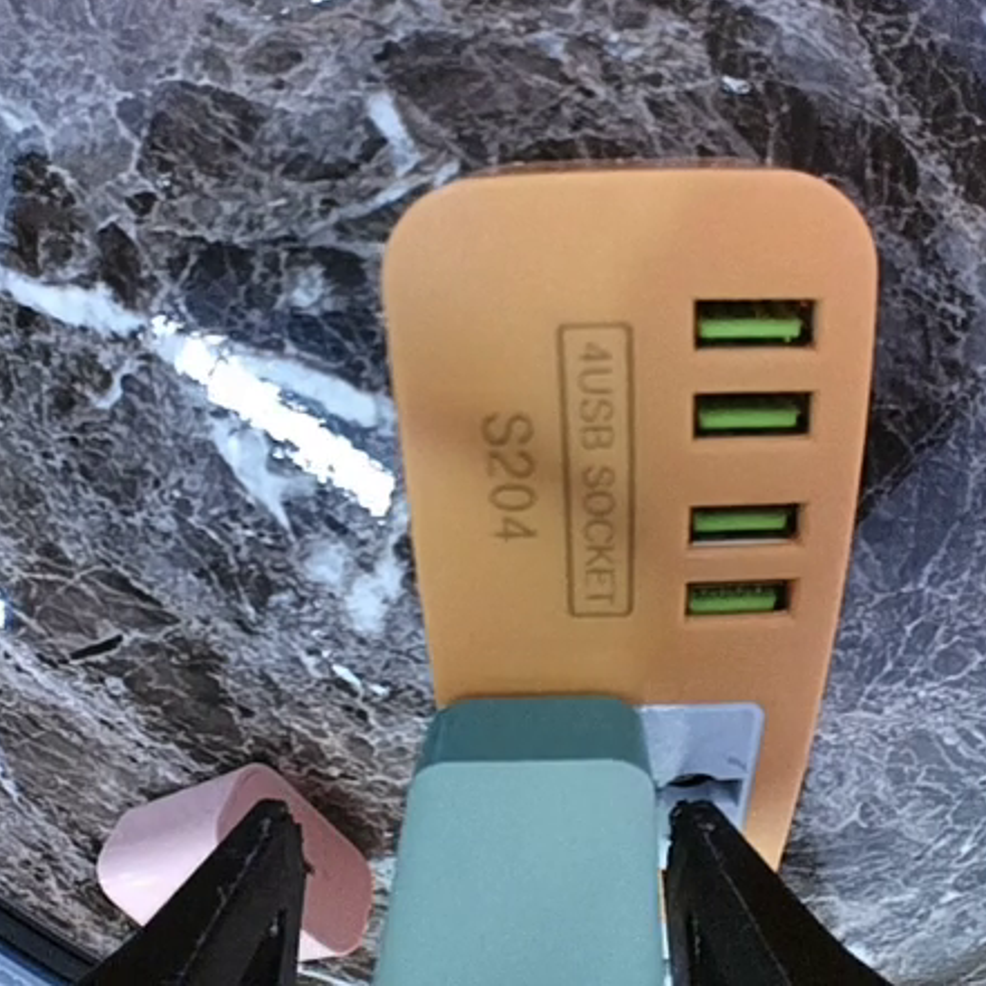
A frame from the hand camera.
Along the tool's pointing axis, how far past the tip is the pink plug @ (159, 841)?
about 2.0 centimetres
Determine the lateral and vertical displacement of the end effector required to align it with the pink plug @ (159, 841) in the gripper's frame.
left 6.4 centimetres, down 3.7 centimetres
